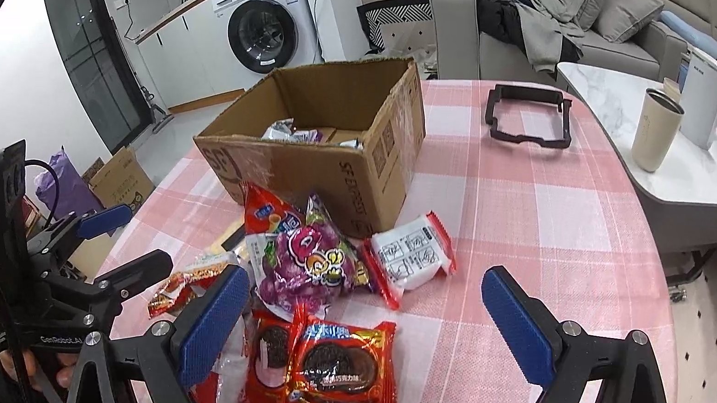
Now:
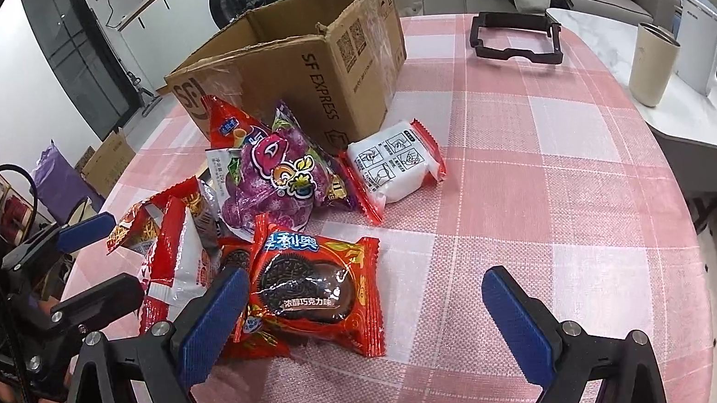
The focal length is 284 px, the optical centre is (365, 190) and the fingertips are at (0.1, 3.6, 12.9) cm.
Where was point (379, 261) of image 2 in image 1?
[394, 340]
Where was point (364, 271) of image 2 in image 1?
[384, 352]
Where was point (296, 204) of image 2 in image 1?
[327, 290]
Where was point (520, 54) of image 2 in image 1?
[532, 140]
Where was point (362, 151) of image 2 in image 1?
[385, 244]
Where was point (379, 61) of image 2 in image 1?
[403, 153]
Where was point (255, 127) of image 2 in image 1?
[288, 212]
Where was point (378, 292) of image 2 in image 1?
[393, 366]
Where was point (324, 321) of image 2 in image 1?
[352, 392]
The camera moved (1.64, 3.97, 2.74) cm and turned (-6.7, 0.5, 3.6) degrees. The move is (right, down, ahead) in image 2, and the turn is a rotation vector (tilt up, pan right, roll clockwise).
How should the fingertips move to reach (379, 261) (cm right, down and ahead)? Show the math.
Same point in image 1: (394, 340)
Lens distortion: too large to triangulate
Depth by eye: about 15.6 cm
Right of the camera = (x - centre x) * depth / focal length = (379 - 365) * 15.6 / 284 = 0.8 cm
Down from the camera = (y - centre y) * depth / focal length = (261 - 190) * 15.6 / 284 = 3.9 cm
From the fingertips = (right, down, depth) - fingertips = (0.8, 3.9, 15.6) - (0.1, 3.6, 12.9) = (0.7, 0.3, 2.7) cm
Between the fingers? no
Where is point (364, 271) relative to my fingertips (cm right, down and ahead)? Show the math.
Same point in image 1: (384, 352)
Lens distortion: too large to triangulate
Depth by eye: about 13.3 cm
Right of the camera = (x - centre x) * depth / focal length = (364 - 365) * 13.3 / 284 = 0.0 cm
Down from the camera = (y - centre y) * depth / focal length = (271 - 190) * 13.3 / 284 = 3.8 cm
From the fingertips = (right, down, depth) - fingertips = (0.0, 3.8, 13.3) - (0.1, 3.6, 12.9) = (-0.1, 0.2, 0.4) cm
Between the fingers? yes
